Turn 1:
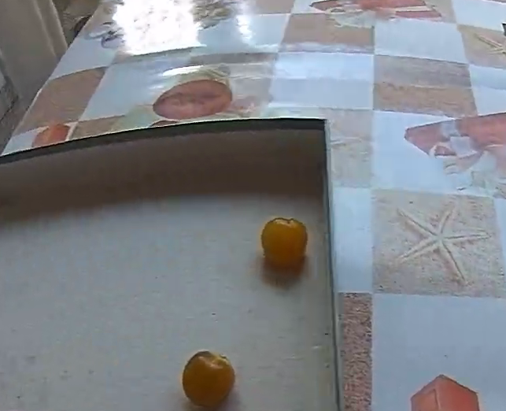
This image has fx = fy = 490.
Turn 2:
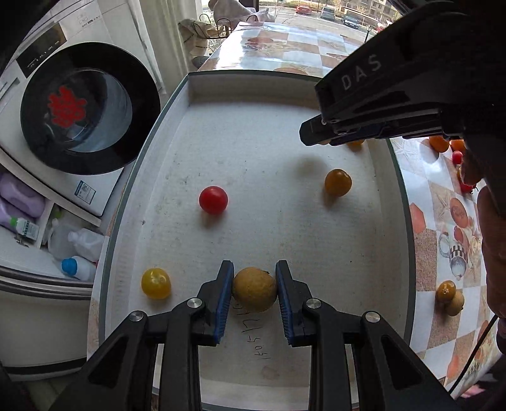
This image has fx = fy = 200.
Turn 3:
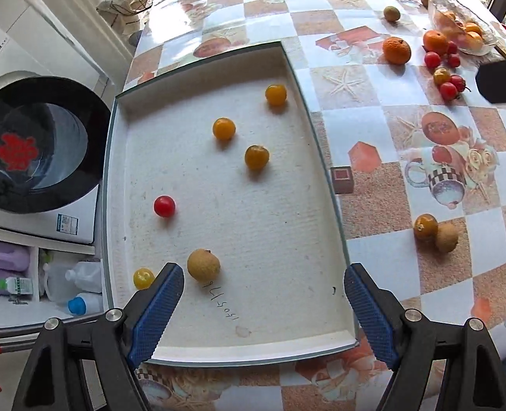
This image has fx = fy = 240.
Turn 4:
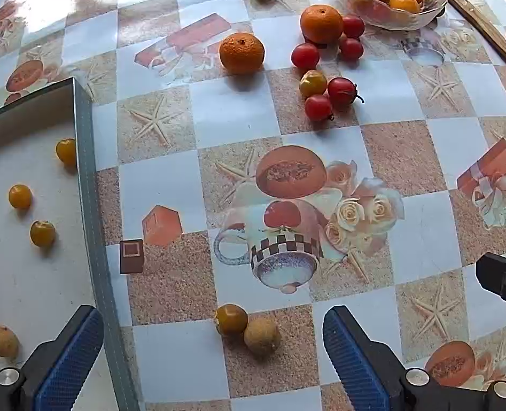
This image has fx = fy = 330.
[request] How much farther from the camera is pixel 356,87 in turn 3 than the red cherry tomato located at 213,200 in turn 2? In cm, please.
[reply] 9.0 cm
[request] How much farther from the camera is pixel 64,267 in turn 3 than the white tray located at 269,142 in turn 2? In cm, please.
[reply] 52.2 cm
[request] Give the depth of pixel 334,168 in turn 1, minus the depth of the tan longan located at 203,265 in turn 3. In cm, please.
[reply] 8.5 cm
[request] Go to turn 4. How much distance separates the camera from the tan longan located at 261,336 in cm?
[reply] ~20.1 cm
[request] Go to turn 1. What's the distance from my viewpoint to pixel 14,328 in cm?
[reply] ~23.0 cm
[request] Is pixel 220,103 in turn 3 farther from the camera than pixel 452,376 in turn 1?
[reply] yes
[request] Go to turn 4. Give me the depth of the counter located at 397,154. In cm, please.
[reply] ~25.1 cm
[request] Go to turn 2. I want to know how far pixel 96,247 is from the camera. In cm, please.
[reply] ~52.0 cm
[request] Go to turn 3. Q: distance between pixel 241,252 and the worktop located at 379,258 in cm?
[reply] ~11.9 cm
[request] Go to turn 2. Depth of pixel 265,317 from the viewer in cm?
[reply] ~11.9 cm
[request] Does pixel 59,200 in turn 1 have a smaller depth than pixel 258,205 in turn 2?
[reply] no
